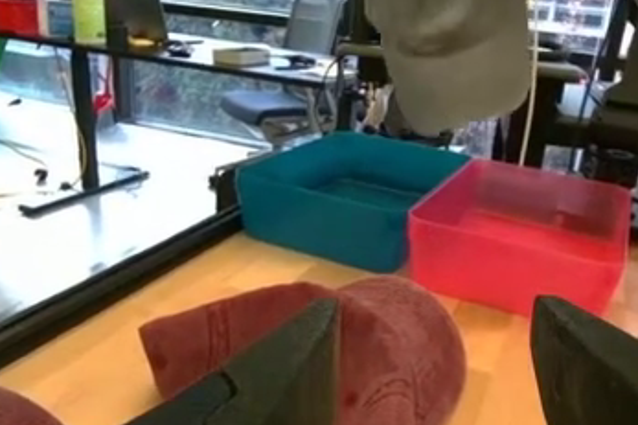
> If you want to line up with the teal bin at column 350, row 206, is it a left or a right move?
left
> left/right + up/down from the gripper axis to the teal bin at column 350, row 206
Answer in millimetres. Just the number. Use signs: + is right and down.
(-44, 117)
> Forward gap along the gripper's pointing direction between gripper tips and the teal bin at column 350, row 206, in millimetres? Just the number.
420
